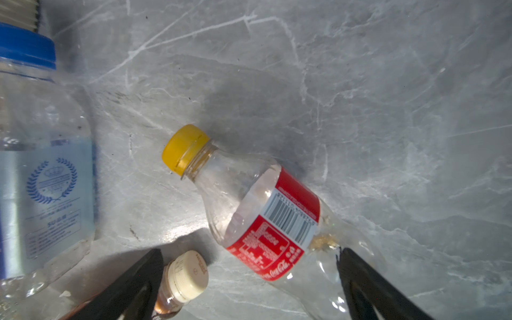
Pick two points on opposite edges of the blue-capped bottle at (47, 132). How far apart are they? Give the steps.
Physical span ≈ 16.4 cm
Opposite edges: (47, 38), (47, 285)
Span in pixels = 285 - 38 = 247 px
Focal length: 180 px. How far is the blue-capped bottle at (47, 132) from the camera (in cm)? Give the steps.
Depth = focal length × physical span / span in pixels = 180 × 16.4 / 247 = 12.0 cm
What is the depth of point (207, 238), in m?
0.163
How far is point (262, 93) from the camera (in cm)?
13.8
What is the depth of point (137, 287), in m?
0.075
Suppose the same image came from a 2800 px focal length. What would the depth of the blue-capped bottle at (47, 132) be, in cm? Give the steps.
Depth = focal length × physical span / span in pixels = 2800 × 16.4 / 247 = 185.9 cm
